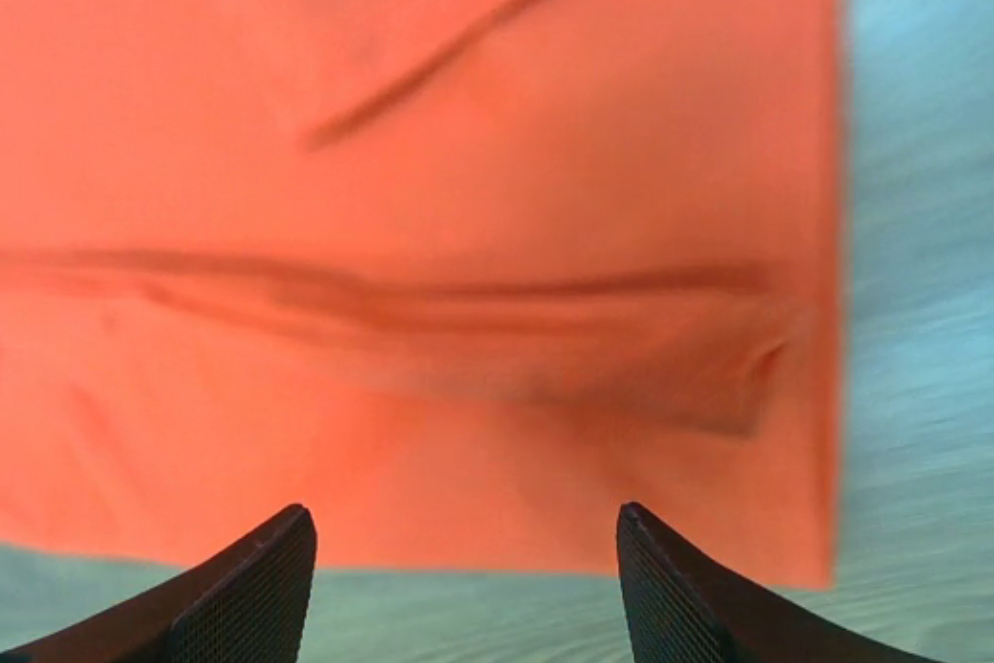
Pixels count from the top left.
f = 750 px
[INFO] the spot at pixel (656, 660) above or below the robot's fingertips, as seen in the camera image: below
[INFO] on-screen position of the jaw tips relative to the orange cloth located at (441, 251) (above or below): below
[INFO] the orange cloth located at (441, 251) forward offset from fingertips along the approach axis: 84 millimetres
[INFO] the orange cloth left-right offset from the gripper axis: 7 millimetres to the left
